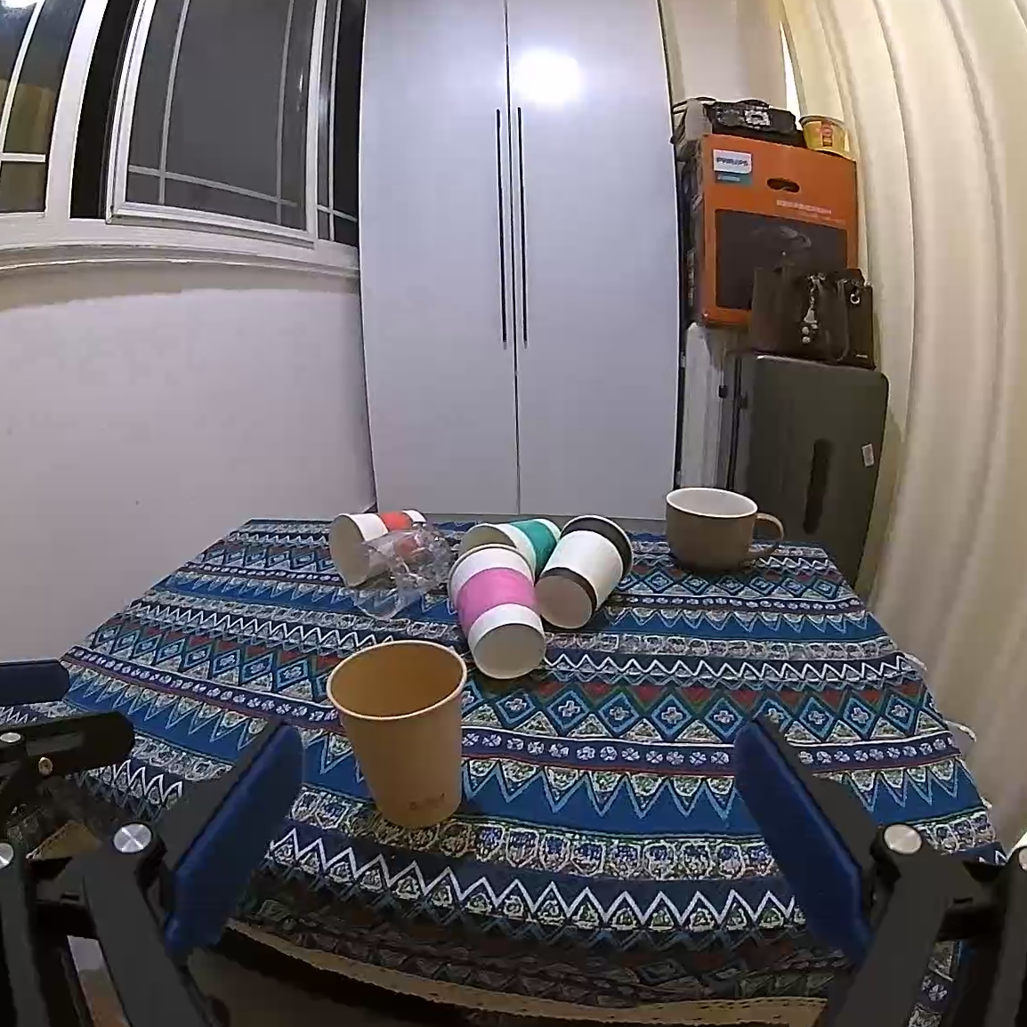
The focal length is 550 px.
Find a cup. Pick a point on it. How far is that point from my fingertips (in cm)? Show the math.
Where the fingertips would meet: at (519, 728), depth ≈ 12.9 cm
Cup: at (394, 695), depth ≈ 29.3 cm
Ahead = object depth - fingertip depth = 29.3 - 12.9 = 16.4 cm
Right of the fingertips ≈ -6.7 cm
Down from the fingertips ≈ 2.8 cm
Total distance = √(ahead² + right² + down²) = √(16.4² + (-6.7)² + 2.8²) = 17.9 cm
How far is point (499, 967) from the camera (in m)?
0.27
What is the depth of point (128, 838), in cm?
6.3
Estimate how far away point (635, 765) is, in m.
0.32
